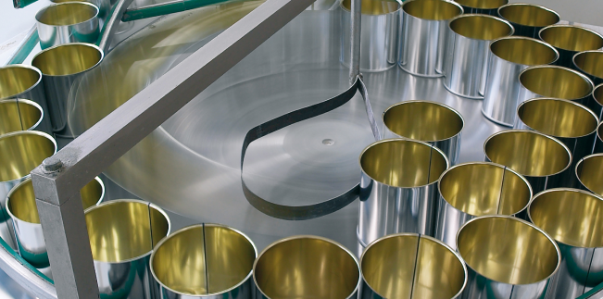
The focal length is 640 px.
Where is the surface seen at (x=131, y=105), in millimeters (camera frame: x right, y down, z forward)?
(-120, -31, 460)

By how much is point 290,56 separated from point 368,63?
15 centimetres

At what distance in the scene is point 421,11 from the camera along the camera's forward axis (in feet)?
3.85

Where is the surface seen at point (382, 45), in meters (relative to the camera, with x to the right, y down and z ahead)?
(0.14, -0.18, 1.10)

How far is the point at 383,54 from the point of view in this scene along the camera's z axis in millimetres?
1104

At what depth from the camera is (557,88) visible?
0.96m

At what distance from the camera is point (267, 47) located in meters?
1.16

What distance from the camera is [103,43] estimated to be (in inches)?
42.6

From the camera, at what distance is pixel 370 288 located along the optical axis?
1.91ft

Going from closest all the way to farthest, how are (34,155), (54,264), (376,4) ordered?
(54,264), (34,155), (376,4)

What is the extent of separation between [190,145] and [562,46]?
634mm

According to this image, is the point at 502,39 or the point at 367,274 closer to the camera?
the point at 367,274

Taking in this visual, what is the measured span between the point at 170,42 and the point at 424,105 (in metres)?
0.52

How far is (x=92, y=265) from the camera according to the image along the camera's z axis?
1.49ft

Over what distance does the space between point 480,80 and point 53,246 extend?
0.75m

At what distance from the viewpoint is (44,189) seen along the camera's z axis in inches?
15.9

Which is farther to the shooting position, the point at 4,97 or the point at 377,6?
the point at 377,6

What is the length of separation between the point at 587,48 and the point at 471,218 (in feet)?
1.79

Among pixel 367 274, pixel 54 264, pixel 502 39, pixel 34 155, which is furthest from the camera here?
pixel 502 39

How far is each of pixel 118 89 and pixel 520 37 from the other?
64 cm

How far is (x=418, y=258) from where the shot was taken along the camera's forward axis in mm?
675

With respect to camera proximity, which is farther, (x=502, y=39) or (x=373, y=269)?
(x=502, y=39)

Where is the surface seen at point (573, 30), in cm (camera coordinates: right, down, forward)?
(45, -20, 105)
